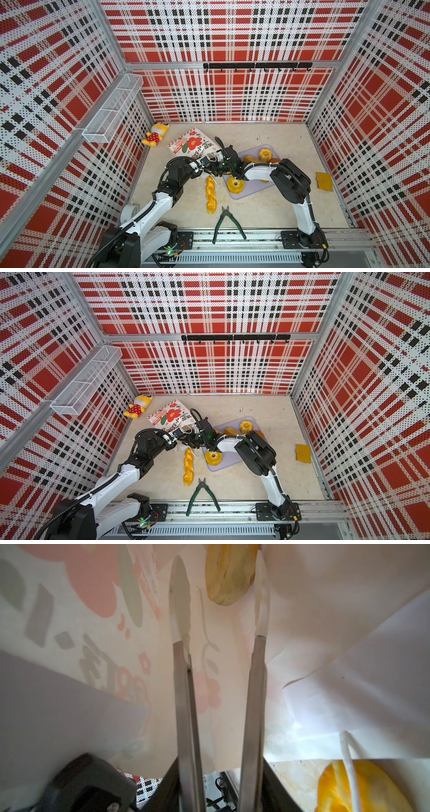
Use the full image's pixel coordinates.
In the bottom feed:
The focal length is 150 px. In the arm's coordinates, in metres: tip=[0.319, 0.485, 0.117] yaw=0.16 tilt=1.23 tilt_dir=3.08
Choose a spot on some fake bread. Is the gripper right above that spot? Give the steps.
Fake bread: at (229, 574)
Going straight down, the gripper lands at: (216, 761)
Offset right in the image ≈ -0.078 m, ignoring height (the point only appears right of the landing spot because of the viewpoint)
Offset up in the image ≈ 0.125 m
Image right, in the arm's axes = (cos(yaw), sin(yaw)) = (cos(0.16), sin(0.16)) = (0.987, 0.159)
Image up, in the arm's axes = (-sin(yaw), cos(yaw)) = (-0.159, 0.987)
Move = offset right × image right + offset up × image up = -0.078 × (0.987, 0.159) + 0.125 × (-0.159, 0.987) = (-0.097, 0.111) m
New position = tip + move = (0.319, 0.485) + (-0.097, 0.111) = (0.222, 0.596) m
Length of the move = √((-0.097)² + 0.111²) = 0.147 m
Lined up (within 0.02 m)? 0.147 ≥ 0.02, so no
